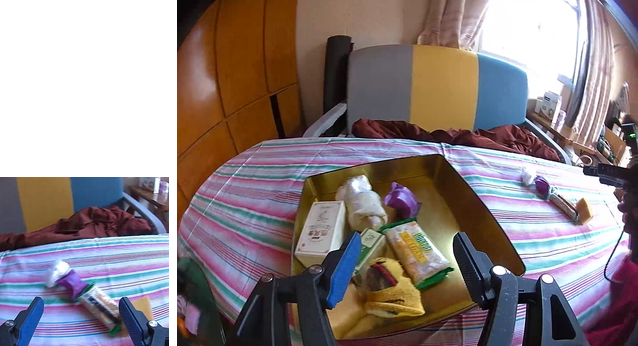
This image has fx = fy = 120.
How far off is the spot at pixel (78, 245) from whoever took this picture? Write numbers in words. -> Fifteen inches.
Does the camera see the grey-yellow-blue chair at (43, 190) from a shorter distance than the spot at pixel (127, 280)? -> No.
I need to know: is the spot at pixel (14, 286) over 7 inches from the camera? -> Yes.
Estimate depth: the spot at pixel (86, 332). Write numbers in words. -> Eight inches.
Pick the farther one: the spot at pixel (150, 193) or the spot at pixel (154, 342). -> The spot at pixel (150, 193).
